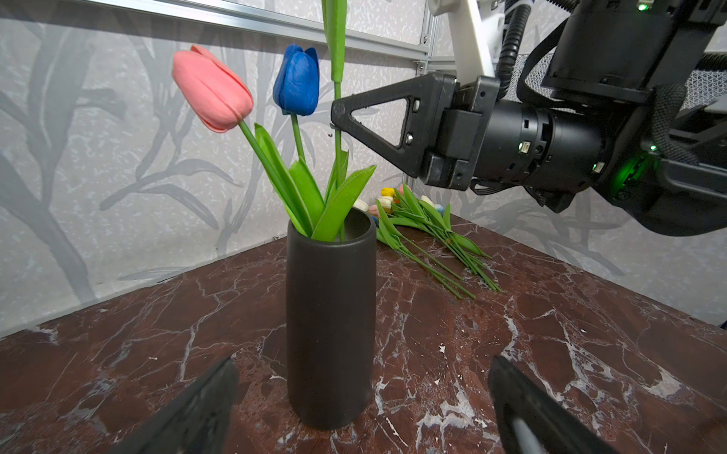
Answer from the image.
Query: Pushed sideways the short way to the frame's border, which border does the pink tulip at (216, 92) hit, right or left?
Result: left
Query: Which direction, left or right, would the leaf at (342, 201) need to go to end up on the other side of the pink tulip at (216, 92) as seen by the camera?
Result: left
